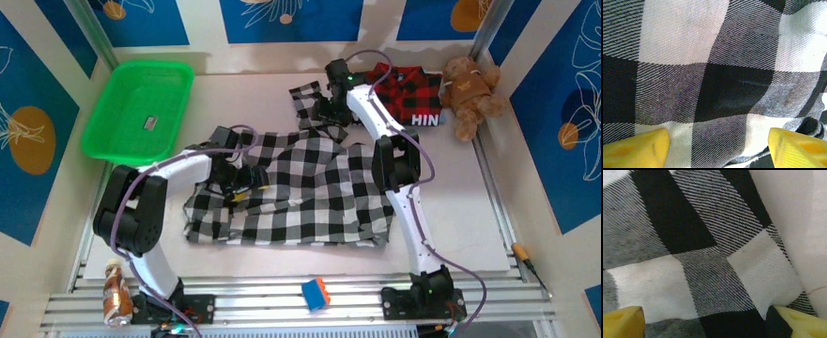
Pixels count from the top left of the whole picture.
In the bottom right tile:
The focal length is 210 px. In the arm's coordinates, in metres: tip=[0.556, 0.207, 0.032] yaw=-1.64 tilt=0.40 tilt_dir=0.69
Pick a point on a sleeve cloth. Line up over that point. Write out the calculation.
Sleeve cloth: at (672, 225)
Where the gripper would land: (711, 308)
Offset right in the picture: about -0.017 m
Offset up in the picture: about 0.040 m
Picture right, in the arm's axes = (cos(yaw), sin(yaw)) = (cos(-1.64), sin(-1.64)) = (-0.069, -0.998)
Picture up, in the arm's axes = (-sin(yaw), cos(yaw)) = (0.998, -0.069)
Move = offset right * picture right + offset up * picture up = -0.017 * (-0.069, -0.998) + 0.040 * (0.998, -0.069) = (0.041, 0.014) m
Goal = tip + move = (0.556, 0.207) + (0.041, 0.014) = (0.597, 0.221) m
Distance to move = sqrt(0.041^2 + 0.014^2) = 0.043 m
Lined up before moving (within 0.02 m)? 0.043 >= 0.02, so no
